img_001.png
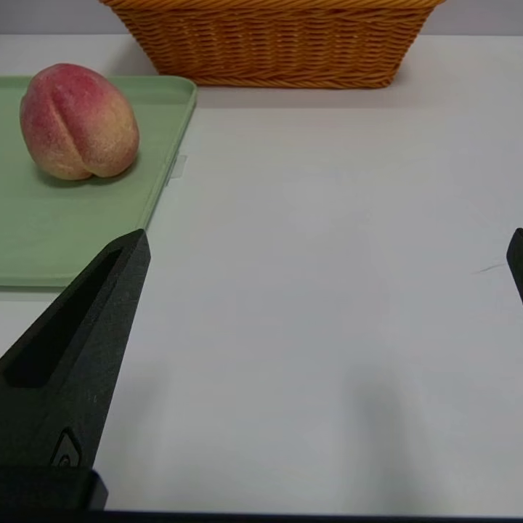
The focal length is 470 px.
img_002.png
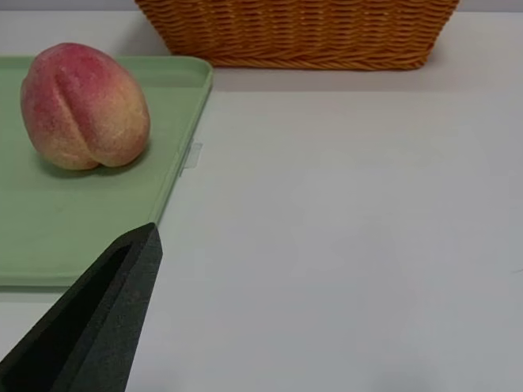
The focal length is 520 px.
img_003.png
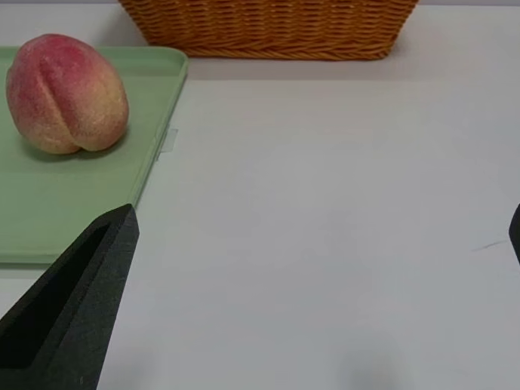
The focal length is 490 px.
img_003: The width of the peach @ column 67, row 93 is 7.1 cm.
